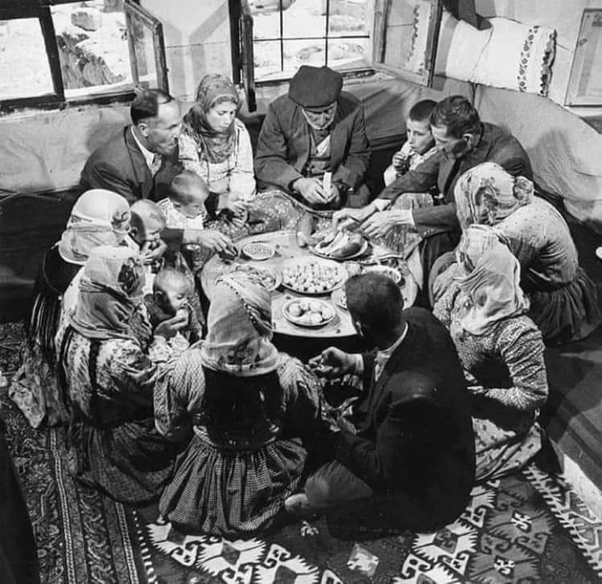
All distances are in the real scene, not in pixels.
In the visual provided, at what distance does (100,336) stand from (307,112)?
232cm

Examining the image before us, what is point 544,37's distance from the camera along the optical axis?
607 centimetres

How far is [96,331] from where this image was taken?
3398mm

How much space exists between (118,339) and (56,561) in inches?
42.2

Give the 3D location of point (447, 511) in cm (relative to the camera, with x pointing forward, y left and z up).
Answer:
(355, -68, -102)

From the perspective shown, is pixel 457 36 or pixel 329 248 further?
pixel 457 36

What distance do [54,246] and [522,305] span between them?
7.54 ft

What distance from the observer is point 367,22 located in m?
6.60

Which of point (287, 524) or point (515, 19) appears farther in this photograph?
point (515, 19)

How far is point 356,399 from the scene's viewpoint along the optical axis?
12.4ft

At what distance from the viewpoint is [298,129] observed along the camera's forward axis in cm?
521

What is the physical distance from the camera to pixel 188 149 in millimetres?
4754

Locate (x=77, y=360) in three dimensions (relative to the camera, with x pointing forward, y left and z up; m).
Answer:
(3.45, 1.01, -0.31)

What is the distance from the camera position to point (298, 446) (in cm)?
356

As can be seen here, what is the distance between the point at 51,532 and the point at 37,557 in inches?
6.2

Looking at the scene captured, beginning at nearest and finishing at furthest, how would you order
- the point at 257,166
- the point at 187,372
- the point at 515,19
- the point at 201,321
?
the point at 187,372
the point at 201,321
the point at 257,166
the point at 515,19

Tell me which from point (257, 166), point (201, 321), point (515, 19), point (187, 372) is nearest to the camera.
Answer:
point (187, 372)

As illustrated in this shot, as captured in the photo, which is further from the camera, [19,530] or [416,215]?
[416,215]

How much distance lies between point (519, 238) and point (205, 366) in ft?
5.61

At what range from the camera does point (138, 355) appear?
135 inches

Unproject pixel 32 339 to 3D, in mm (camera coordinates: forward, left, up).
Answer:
(4098, 1440, -253)

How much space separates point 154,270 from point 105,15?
273 cm

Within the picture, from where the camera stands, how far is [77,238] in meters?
3.62
